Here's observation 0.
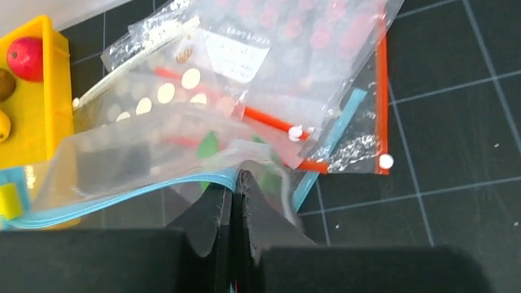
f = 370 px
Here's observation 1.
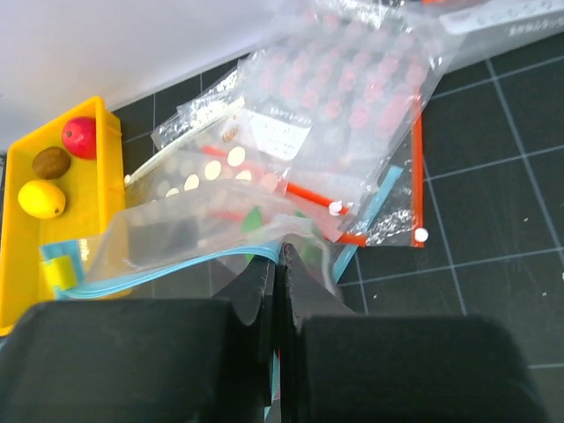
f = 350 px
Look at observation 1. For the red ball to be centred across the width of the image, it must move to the right.
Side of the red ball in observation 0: left.
